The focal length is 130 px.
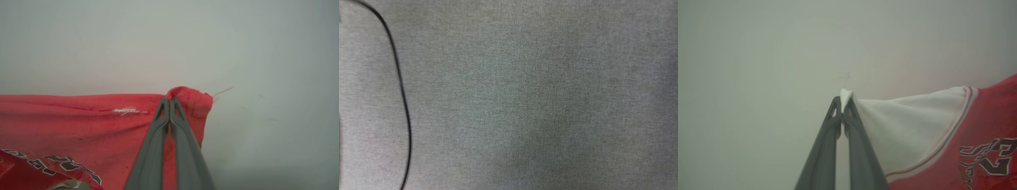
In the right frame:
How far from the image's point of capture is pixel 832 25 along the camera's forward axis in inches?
9.55

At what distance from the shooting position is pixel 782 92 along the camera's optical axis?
25.5cm

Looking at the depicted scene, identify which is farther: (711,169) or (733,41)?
(711,169)

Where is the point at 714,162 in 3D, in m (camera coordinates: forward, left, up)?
(0.272, 0.300, -0.162)

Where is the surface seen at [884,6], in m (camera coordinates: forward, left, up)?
(0.241, -0.068, 0.158)

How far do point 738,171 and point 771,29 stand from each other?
1.043 feet

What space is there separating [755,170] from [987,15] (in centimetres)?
59.2

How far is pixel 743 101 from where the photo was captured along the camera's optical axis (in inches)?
10.02

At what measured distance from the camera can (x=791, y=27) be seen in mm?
242

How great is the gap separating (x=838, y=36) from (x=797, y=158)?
26.7 centimetres

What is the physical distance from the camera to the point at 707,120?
0.257m

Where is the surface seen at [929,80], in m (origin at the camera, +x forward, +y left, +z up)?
(0.259, -0.164, 0.020)

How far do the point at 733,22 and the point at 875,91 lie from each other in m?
0.304

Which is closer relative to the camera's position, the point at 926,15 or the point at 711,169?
the point at 926,15

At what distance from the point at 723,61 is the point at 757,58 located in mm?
70

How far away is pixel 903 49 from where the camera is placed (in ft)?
0.819

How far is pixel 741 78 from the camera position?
248mm

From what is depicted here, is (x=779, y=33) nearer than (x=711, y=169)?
Yes

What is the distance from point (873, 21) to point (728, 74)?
30.0 centimetres

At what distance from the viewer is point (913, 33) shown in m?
0.246

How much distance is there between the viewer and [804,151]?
27.4cm
